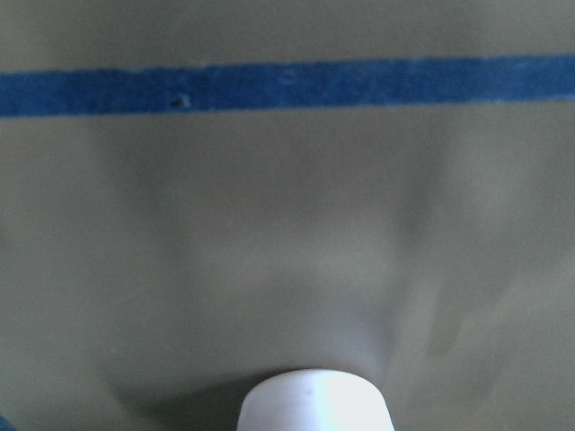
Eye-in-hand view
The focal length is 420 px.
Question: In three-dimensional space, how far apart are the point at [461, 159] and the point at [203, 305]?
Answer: Estimated: 85 mm.

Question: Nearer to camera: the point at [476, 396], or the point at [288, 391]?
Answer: The point at [288, 391].

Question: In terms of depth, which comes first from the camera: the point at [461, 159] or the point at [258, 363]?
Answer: That's the point at [461, 159].

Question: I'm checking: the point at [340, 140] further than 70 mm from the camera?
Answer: yes

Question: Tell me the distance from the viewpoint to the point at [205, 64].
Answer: 79 mm or so.

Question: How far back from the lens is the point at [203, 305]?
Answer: It's about 129 mm away.

